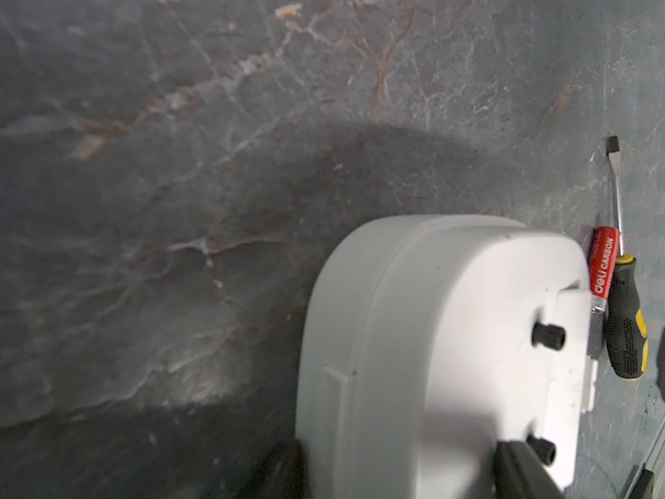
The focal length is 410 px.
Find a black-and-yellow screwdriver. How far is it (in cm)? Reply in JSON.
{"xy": [626, 333], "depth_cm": 27.3}
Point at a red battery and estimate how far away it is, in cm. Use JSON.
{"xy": [602, 260], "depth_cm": 23.9}
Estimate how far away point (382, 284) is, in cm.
8.8
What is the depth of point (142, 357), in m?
0.073
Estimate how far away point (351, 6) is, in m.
0.099
